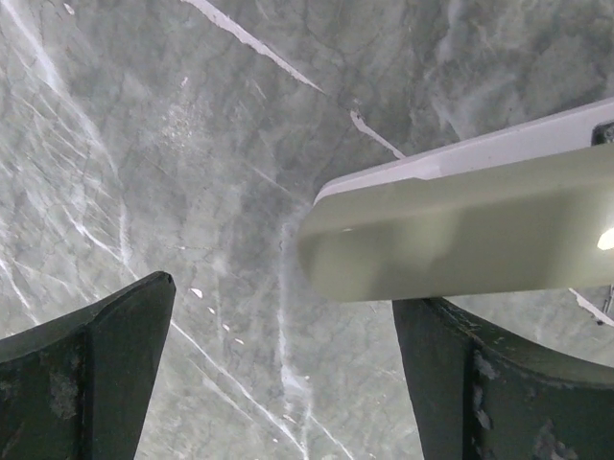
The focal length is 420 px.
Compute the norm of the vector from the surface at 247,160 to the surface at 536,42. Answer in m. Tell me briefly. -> Approximately 0.096 metres.
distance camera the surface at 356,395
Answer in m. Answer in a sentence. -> I'd say 0.190 metres.
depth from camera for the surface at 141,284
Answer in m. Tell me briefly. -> Looks like 0.125 metres.
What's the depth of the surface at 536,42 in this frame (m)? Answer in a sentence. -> I'd estimate 0.116 metres.
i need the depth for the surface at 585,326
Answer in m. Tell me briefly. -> Depth: 0.153 metres.
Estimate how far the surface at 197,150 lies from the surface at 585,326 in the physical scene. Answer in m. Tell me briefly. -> Somewhere around 0.157 metres.
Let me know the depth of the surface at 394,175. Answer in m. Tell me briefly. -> 0.134 metres.
